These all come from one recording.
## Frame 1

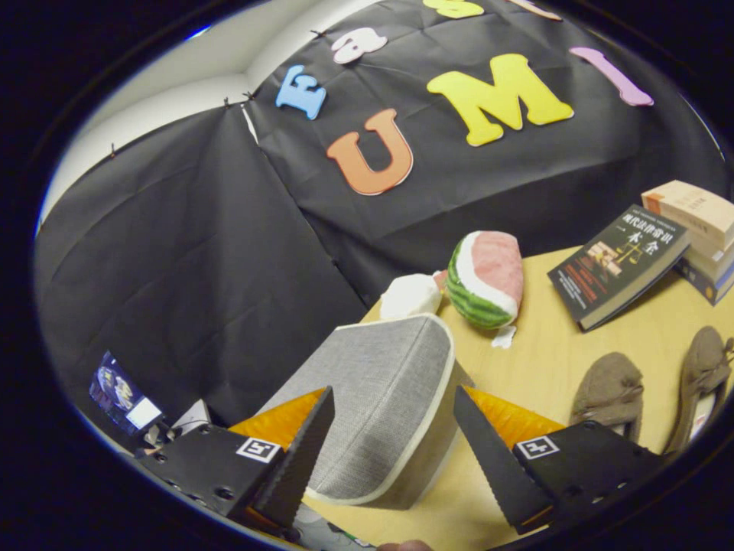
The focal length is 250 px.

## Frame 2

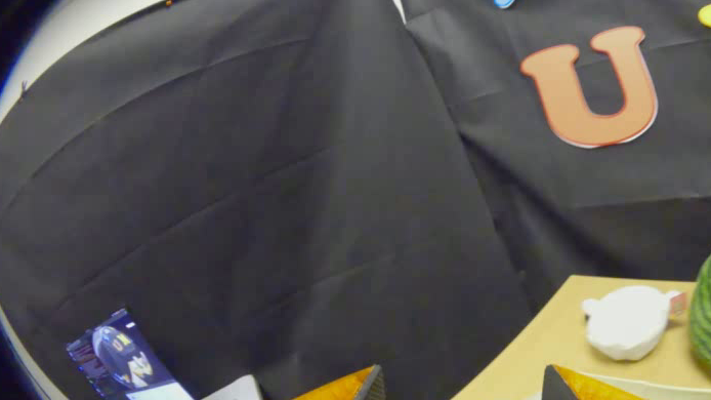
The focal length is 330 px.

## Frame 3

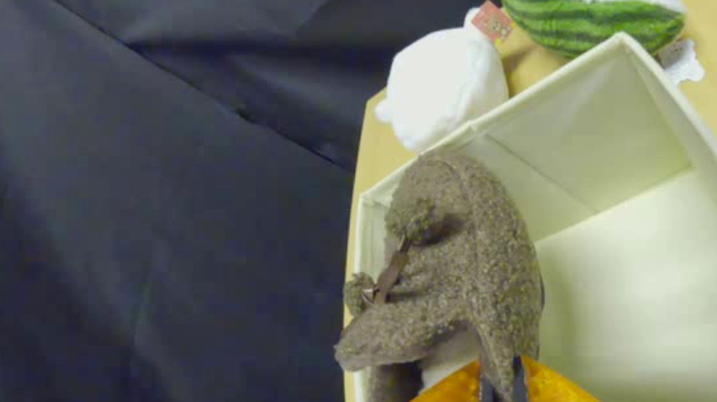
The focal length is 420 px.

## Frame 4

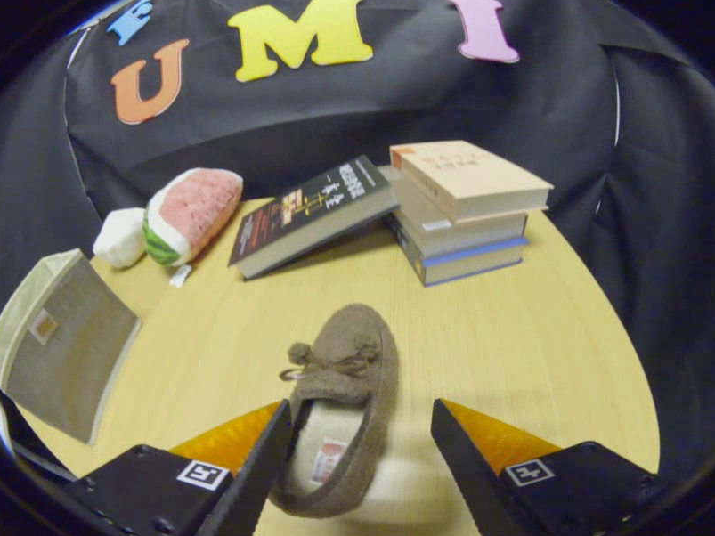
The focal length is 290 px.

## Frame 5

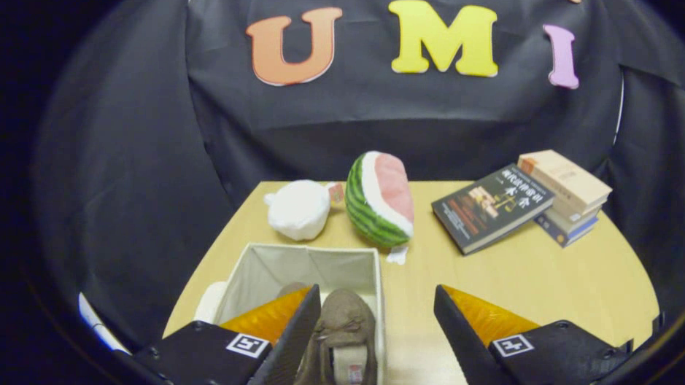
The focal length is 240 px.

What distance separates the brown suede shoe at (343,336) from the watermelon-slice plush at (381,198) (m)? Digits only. 0.287
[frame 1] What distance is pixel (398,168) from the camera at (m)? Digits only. 0.728
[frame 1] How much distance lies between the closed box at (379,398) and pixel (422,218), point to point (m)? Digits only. 0.690
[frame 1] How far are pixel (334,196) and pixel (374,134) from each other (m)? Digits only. 0.324
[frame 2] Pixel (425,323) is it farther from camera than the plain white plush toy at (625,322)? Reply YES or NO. YES
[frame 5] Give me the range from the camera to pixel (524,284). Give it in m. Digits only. 0.312
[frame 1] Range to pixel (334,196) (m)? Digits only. 0.918
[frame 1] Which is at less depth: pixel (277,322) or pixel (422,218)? pixel (422,218)
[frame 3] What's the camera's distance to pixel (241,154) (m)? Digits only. 0.879
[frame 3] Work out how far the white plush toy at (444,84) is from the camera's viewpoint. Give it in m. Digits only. 0.384
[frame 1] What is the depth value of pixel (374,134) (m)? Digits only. 0.702
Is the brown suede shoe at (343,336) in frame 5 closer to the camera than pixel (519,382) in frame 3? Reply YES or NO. NO
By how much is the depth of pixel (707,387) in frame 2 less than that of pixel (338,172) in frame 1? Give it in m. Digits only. 0.677
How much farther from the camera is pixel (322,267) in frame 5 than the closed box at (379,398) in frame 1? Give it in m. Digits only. 0.118
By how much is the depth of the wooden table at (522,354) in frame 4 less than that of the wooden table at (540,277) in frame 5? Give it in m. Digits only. 0.057
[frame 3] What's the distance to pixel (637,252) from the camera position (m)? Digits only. 0.247
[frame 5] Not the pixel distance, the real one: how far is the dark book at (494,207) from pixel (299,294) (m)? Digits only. 0.464
